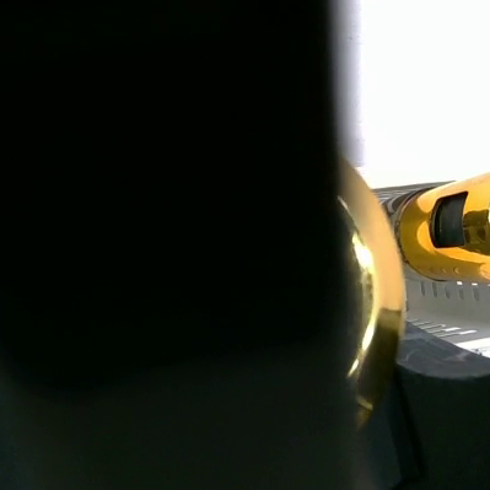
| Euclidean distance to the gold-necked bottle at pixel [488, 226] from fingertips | 9 cm |
